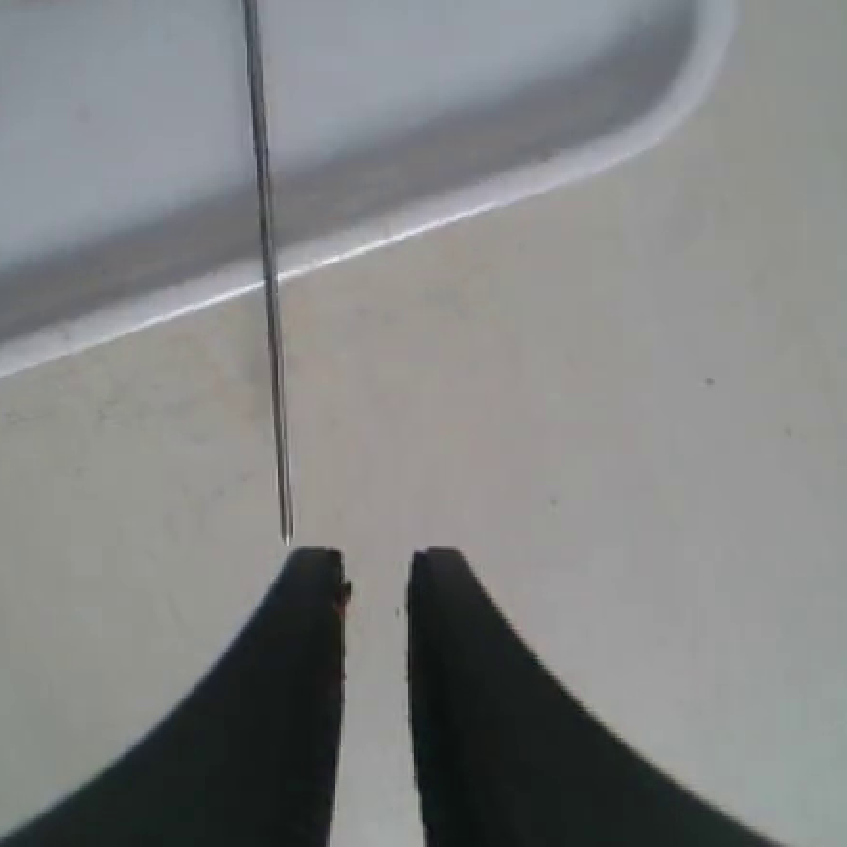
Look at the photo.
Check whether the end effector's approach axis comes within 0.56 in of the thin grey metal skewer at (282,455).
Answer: no
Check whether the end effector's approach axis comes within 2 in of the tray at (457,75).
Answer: no
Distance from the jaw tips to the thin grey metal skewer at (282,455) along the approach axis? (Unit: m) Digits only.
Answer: 0.086
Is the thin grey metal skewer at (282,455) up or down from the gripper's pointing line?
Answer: down
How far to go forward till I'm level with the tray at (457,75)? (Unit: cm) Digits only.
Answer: 9.6
